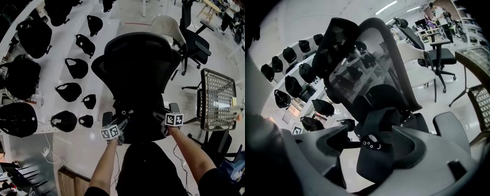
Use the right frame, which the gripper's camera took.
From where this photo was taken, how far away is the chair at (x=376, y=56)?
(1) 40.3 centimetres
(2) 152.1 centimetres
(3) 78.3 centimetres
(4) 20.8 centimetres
4

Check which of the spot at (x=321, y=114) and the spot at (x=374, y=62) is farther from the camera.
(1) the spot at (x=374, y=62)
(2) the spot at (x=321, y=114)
2

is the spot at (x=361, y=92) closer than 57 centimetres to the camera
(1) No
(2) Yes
2

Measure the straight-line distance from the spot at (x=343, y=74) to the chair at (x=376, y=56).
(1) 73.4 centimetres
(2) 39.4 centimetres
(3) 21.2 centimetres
3

